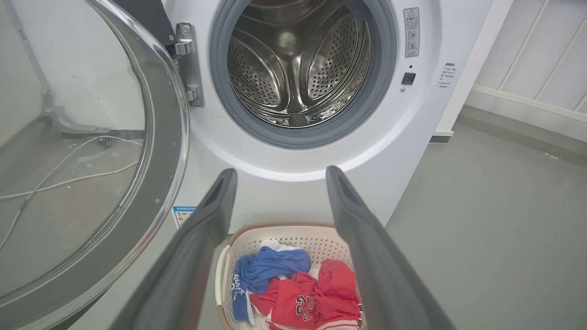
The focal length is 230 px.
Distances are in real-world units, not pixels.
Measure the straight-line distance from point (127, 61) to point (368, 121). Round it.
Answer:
distance from point (127, 61) to point (368, 121) is roughly 0.43 meters
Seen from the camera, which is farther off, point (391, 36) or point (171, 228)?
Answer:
Comparing point (391, 36) with point (171, 228), the object at greater depth is point (171, 228).
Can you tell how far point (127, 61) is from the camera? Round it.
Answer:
The z-distance from the camera to point (127, 61) is 0.25 meters.
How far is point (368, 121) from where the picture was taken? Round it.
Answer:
The distance between the lens and point (368, 121) is 0.49 meters.
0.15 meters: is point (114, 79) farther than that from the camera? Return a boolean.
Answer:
True
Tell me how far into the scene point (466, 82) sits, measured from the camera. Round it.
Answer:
Looking through the camera, point (466, 82) is about 1.11 meters away.
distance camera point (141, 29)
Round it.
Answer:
Along the camera's viewing axis, point (141, 29) is 0.20 meters out.
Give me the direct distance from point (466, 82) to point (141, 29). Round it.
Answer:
The direct distance between point (466, 82) and point (141, 29) works out to 1.39 meters.
